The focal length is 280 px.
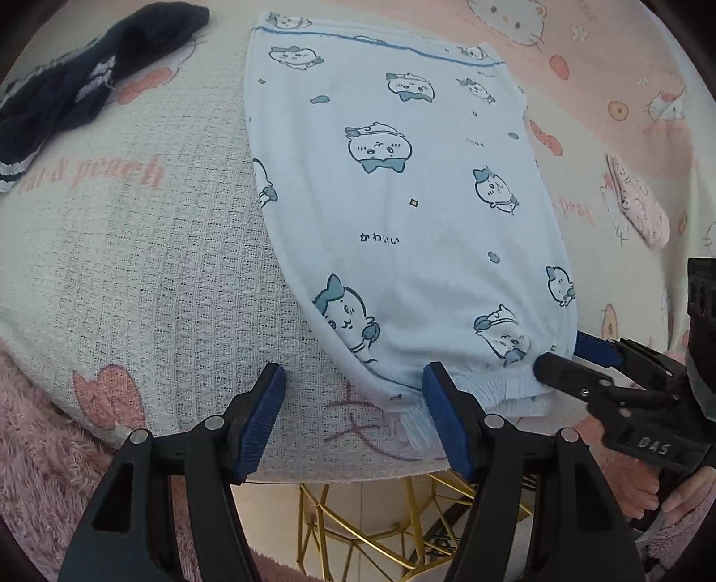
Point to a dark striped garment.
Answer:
(85, 85)

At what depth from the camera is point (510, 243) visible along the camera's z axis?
5.42 inches

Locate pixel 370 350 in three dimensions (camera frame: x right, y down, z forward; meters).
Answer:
(0.007, 0.022, 0.111)

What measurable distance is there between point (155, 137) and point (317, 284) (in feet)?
0.443

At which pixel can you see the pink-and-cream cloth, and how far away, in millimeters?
[157, 251], 104 millimeters

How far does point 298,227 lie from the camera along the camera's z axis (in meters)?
0.111

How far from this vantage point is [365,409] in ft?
0.382

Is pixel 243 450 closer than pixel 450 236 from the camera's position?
Yes

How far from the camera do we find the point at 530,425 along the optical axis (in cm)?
13.5

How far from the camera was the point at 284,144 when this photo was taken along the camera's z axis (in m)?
0.116

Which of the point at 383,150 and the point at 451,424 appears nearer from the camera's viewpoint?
the point at 451,424

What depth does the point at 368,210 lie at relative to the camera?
0.390 ft

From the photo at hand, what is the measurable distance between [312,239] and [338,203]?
0.067ft

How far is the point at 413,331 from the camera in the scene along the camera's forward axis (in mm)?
117

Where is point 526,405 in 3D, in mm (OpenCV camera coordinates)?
(98, 62, 128)

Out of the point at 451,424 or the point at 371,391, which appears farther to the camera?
the point at 371,391

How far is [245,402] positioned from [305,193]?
0.087 m

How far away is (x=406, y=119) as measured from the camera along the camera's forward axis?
13.9cm

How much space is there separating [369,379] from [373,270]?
4.5 centimetres
